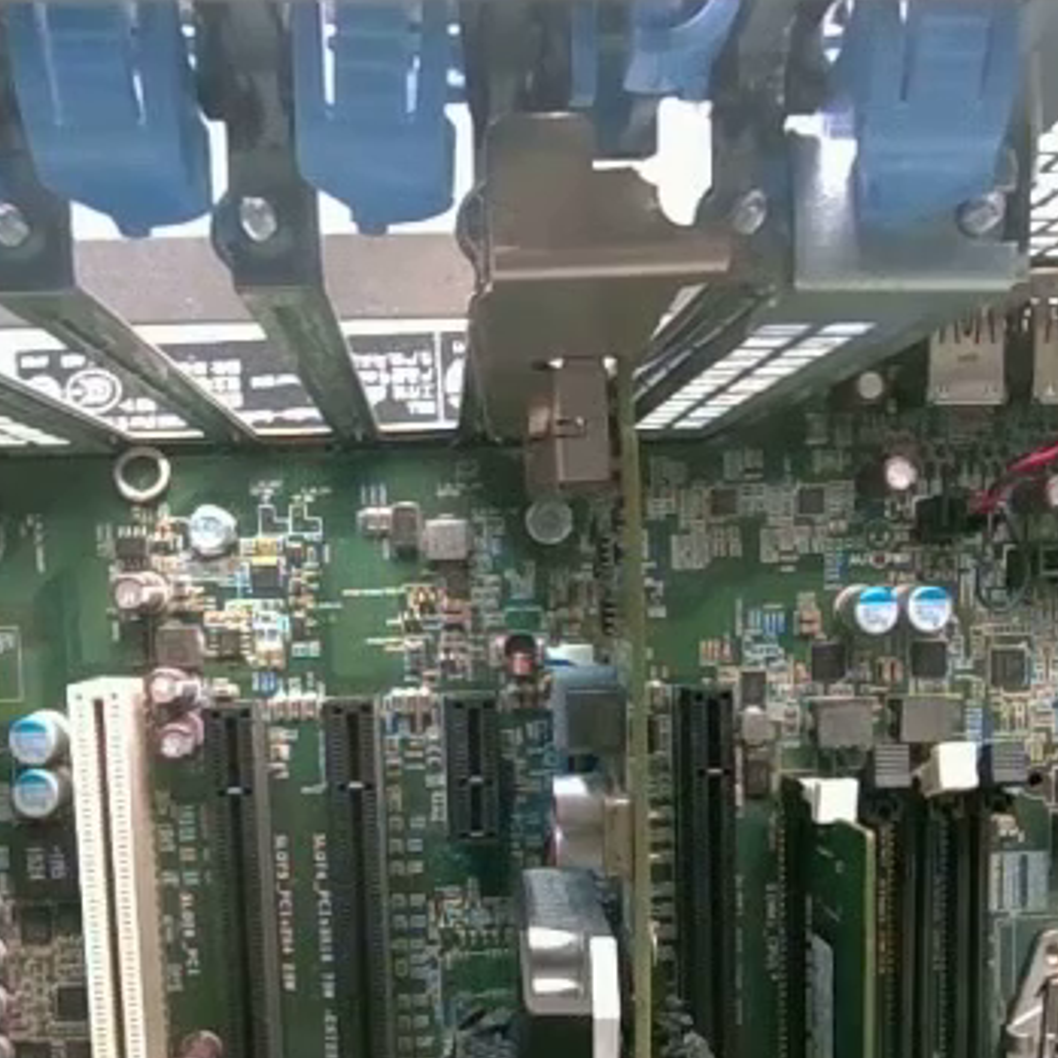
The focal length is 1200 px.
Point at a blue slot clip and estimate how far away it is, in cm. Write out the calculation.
Pixel: (372, 92)
Edges: (296, 115), (445, 115)
Apparent size = 445 - 296 = 149 px
Real size ≈ 1.1 cm
Distance from the camera = focal length · real size / apparent size = 1200 · 1.1 / 149 = 8.9 cm
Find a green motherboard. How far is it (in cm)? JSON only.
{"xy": [402, 563], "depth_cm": 20.8}
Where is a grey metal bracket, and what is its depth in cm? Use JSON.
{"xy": [582, 290], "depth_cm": 10.6}
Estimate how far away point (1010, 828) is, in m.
0.22
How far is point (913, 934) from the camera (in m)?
0.22
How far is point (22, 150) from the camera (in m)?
0.09
